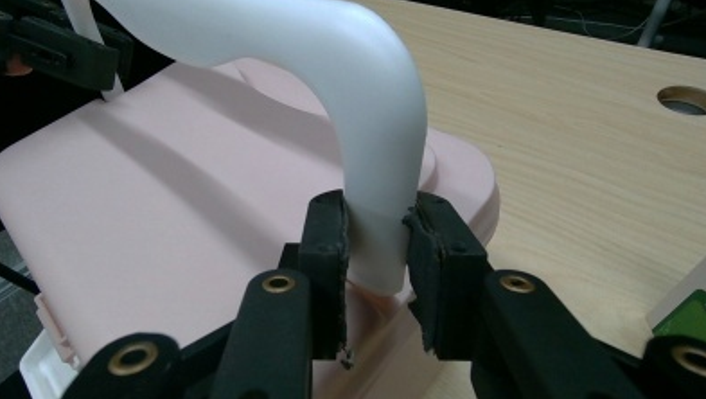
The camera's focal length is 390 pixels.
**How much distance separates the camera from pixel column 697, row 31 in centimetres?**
153.6

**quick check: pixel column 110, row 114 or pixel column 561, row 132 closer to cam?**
pixel column 110, row 114

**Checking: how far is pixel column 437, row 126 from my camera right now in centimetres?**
40.3

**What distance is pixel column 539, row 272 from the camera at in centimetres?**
28.3

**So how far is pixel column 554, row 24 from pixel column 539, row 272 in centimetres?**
183.4

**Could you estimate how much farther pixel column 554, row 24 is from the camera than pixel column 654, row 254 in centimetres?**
145.4

